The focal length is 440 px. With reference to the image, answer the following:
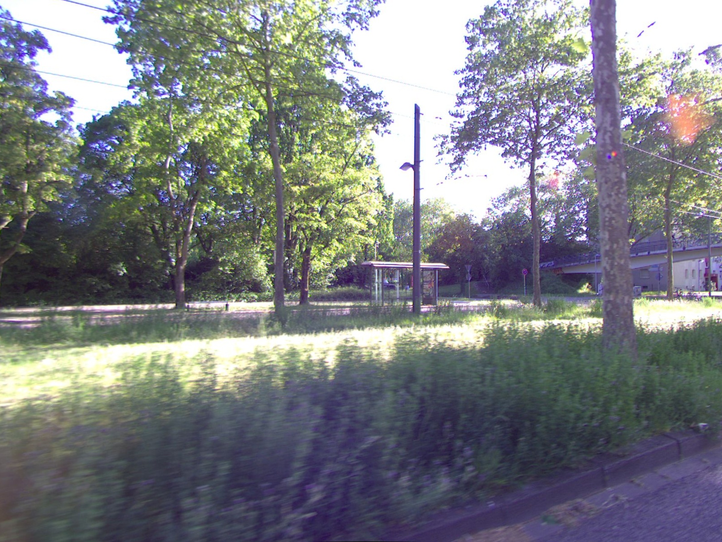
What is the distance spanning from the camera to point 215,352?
794cm

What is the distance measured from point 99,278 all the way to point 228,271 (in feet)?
24.7

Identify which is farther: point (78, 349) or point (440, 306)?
point (440, 306)

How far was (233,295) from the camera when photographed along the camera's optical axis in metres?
30.1

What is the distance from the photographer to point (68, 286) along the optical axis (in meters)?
26.1

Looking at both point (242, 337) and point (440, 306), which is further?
point (440, 306)

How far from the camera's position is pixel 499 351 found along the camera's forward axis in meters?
4.11

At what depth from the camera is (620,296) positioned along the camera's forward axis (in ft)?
16.3

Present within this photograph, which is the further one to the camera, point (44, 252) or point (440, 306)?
point (44, 252)

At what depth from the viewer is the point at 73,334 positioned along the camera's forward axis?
32.2 ft

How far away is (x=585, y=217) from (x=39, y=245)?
55.8m

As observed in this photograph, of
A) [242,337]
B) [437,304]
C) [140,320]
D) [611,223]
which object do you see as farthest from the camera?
[437,304]

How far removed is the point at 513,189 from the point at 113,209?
60.1m

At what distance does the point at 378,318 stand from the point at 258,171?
12.6 metres

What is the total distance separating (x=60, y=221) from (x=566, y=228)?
55.1 m

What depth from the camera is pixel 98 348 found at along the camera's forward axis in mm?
8656

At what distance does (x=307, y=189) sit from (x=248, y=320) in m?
14.5

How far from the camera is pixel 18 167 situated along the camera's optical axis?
2049cm

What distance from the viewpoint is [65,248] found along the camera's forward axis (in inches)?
989

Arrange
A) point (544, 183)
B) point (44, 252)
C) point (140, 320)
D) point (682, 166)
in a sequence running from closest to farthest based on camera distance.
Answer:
point (140, 320)
point (44, 252)
point (682, 166)
point (544, 183)

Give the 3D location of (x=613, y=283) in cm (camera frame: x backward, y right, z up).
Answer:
(-502, 289, -14)

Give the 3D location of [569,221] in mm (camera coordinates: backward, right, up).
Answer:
(-56022, 26497, 6103)

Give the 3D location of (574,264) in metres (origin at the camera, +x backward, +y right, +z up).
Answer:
(-56.38, 27.38, 0.76)
